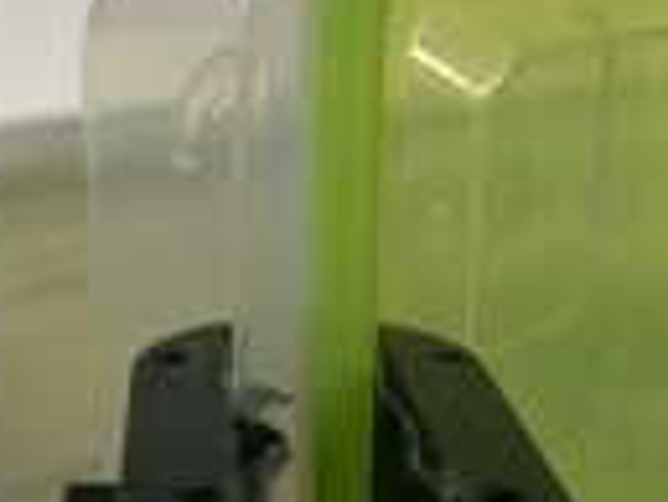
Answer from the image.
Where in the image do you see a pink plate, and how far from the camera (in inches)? no pink plate in this image
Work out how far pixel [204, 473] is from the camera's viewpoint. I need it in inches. 3.1 inches
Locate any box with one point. [618, 157]
